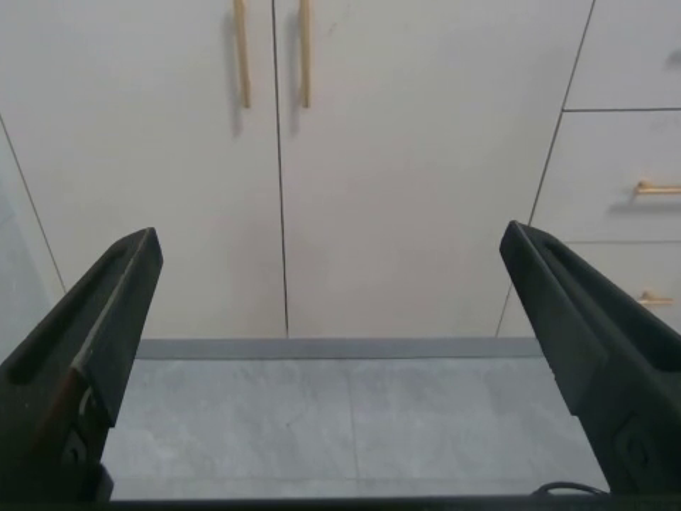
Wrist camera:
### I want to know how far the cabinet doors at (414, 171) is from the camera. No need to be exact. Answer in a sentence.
The cabinet doors at (414, 171) lie at roughly 71 centimeters from the camera.

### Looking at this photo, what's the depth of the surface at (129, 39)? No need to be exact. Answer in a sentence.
From the lens, the surface at (129, 39) is about 57 centimeters away.

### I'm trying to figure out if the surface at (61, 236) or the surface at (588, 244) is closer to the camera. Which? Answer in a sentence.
Out of the surface at (61, 236) and the surface at (588, 244), closest to the camera is the surface at (61, 236).

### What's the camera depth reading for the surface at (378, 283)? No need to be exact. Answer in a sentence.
The surface at (378, 283) appears at a camera distance of 83 centimeters.

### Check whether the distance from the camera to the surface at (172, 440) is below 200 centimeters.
Yes

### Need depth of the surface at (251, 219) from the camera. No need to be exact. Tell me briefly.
The surface at (251, 219) sits 73 centimeters from the camera.

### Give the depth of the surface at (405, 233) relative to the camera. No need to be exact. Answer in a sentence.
From the lens, the surface at (405, 233) is about 77 centimeters away.

